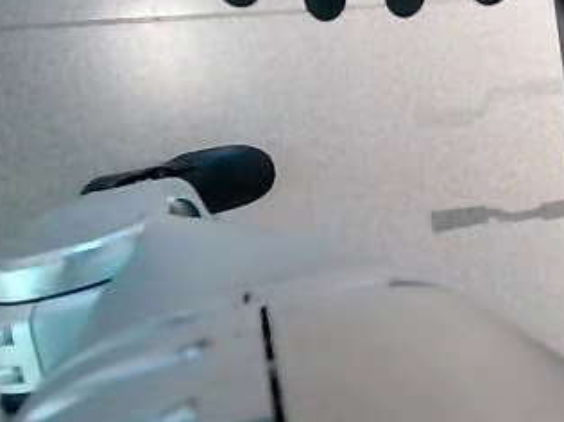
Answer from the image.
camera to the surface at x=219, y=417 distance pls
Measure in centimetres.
8.0
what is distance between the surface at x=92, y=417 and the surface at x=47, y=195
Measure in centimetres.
56.6
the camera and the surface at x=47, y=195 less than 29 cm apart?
no
